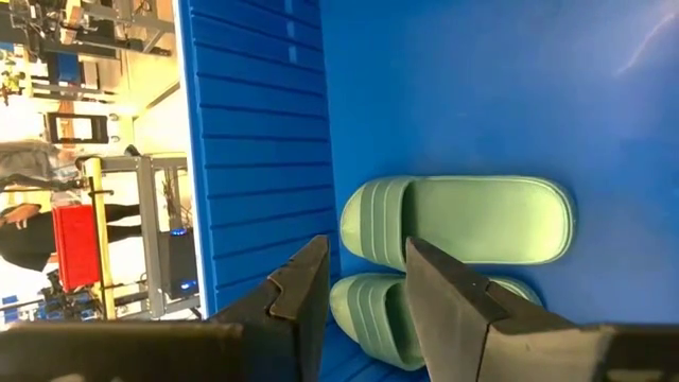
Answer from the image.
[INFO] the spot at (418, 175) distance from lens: 40.6 cm.
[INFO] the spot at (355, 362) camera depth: 40.1 cm.
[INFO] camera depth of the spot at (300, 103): 45.0 cm.
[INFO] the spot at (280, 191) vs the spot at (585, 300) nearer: The spot at (585, 300).
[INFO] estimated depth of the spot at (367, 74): 44.1 cm.
